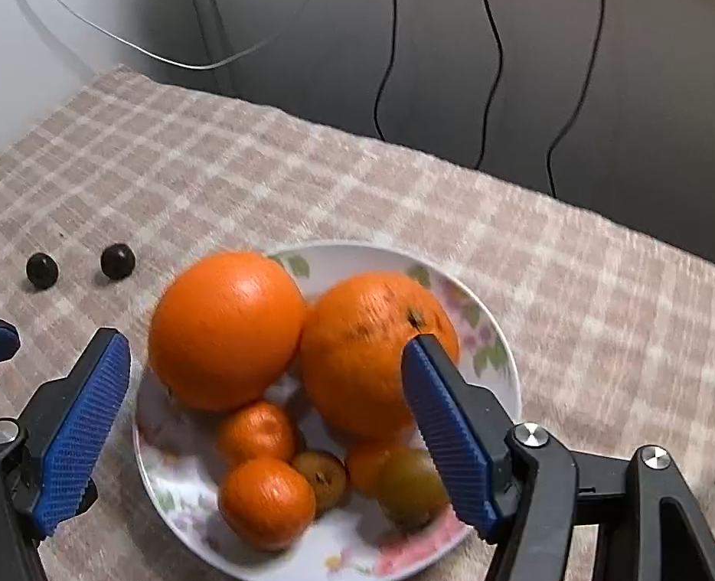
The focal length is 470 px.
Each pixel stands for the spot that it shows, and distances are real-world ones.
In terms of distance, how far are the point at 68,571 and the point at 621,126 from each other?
0.508 m

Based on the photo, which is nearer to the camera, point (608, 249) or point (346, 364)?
point (346, 364)

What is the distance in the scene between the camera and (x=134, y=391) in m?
0.235

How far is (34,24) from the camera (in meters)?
0.343

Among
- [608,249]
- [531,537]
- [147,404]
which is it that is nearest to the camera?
[531,537]

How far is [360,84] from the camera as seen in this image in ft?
1.599

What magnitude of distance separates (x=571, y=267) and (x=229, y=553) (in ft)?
0.810

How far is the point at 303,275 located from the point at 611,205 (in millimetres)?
344

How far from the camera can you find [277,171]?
0.339 metres

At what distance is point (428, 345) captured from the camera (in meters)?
0.115

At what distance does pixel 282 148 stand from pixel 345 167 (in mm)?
55

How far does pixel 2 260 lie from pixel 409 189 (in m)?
0.316

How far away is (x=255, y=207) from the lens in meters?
0.319

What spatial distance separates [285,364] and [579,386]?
0.159 meters

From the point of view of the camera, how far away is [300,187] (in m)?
0.330

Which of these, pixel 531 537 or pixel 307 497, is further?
pixel 307 497

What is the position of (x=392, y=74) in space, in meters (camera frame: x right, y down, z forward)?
(0.043, -0.221, 0.456)

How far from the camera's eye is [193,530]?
17.0cm

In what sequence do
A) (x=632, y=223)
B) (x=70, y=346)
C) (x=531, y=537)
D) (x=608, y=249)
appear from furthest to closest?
(x=632, y=223) > (x=608, y=249) > (x=70, y=346) > (x=531, y=537)

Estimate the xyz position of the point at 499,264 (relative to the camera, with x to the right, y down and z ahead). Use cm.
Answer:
(8.9, -1.4, 28.5)

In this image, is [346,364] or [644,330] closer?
[346,364]

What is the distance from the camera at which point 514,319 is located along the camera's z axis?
0.860 feet

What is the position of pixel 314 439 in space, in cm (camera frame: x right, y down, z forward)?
(-1.8, 7.2, 22.0)
